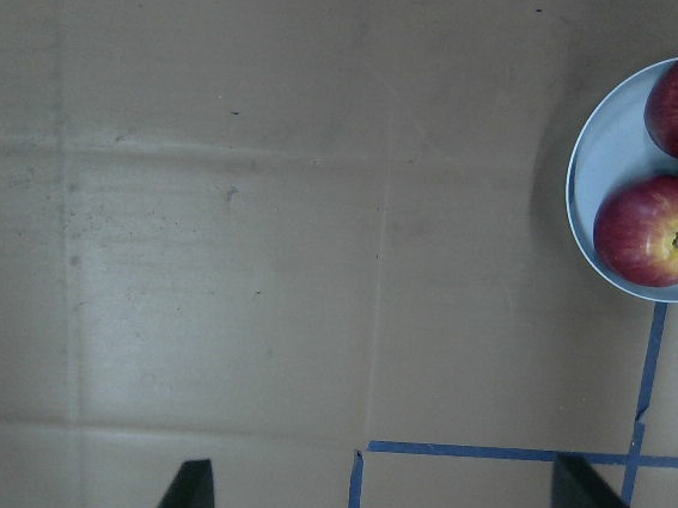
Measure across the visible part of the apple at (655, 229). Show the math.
Physical size: about 7.8 cm
Edges: (655, 175), (655, 286)
Apparent size = 286 - 175 = 111 px
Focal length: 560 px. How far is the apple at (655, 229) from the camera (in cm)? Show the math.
Distance = focal length * physical size / apparent size = 560 * 7.8 / 111 = 39.4 cm
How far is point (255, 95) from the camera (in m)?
0.424
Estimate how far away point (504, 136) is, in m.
0.429
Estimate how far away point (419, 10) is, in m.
0.412
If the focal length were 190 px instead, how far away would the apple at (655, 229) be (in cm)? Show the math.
Distance = focal length * physical size / apparent size = 190 * 7.8 / 111 = 13.4 cm
